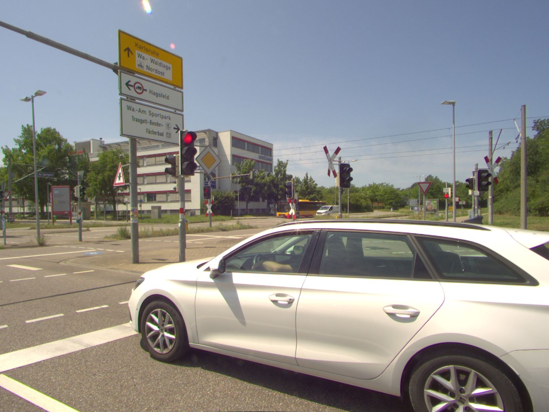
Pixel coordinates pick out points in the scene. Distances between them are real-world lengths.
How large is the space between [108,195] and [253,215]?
927 inches

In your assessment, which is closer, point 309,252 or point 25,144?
point 309,252

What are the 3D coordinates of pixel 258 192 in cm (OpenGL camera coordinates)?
(-271, 218, -5742)

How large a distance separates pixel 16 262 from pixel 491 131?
32.2 m

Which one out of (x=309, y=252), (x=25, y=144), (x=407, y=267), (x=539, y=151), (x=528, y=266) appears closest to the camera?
(x=528, y=266)

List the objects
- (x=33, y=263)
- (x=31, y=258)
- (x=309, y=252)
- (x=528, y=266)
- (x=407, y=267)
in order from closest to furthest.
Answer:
(x=528, y=266)
(x=309, y=252)
(x=407, y=267)
(x=33, y=263)
(x=31, y=258)

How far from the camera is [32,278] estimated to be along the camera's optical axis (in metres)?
7.60

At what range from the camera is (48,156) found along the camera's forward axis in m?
52.8

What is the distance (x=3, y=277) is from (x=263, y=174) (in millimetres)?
51192

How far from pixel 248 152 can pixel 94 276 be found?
195ft

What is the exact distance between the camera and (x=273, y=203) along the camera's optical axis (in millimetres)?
61103

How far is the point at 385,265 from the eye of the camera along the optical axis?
3.88m

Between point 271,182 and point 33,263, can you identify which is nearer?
point 33,263

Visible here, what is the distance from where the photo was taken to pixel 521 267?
2.25 metres

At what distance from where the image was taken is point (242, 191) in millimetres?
58076

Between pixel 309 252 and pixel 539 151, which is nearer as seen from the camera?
pixel 309 252

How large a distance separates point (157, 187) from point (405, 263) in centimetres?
5973

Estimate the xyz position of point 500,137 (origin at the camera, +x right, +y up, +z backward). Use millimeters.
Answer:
(16623, 4885, -26100)

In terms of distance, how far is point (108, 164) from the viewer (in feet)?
154

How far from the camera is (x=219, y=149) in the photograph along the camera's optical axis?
61968mm

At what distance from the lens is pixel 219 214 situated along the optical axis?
178 feet

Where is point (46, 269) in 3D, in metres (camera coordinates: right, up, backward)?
(-6.35, -1.70, -8.95)

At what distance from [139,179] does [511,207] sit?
56.0m
